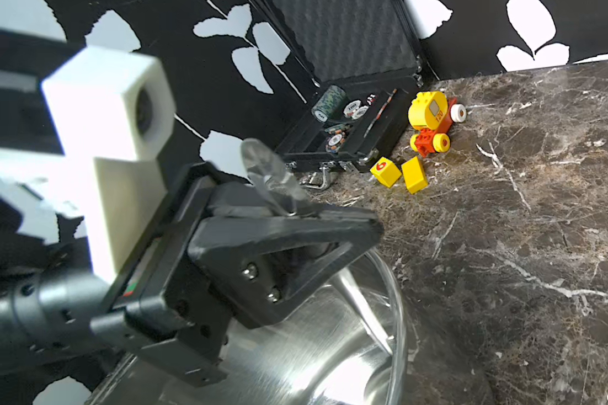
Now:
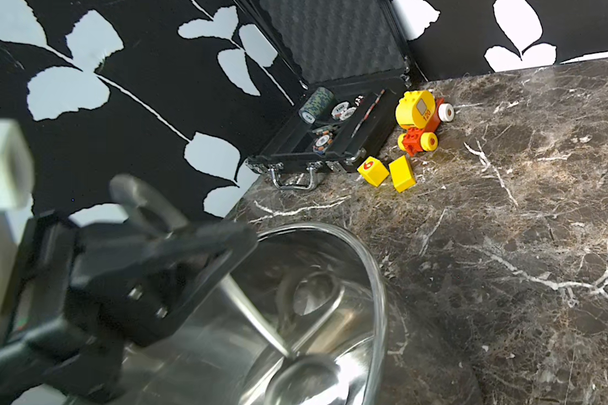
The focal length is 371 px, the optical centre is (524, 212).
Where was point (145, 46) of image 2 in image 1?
[162, 45]
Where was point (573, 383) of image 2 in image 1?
[587, 393]
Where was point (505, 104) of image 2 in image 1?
[518, 105]
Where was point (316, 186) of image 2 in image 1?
[329, 186]
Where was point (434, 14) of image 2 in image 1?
[447, 13]
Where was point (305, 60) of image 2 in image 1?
[317, 59]
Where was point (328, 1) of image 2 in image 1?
[341, 0]
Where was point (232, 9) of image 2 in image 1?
[246, 7]
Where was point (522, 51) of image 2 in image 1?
[534, 50]
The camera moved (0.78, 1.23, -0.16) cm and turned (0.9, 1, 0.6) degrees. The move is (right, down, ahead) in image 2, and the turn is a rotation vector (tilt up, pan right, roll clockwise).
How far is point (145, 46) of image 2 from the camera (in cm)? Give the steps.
Match in image 1: (162, 45)
Lens distortion: small, but non-square pixels can throw off triangulation
Depth by eye: about 59.1 cm
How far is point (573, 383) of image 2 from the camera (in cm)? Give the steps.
Match in image 1: (587, 393)
Lens distortion: small, but non-square pixels can throw off triangulation
Depth by eye: about 31.4 cm
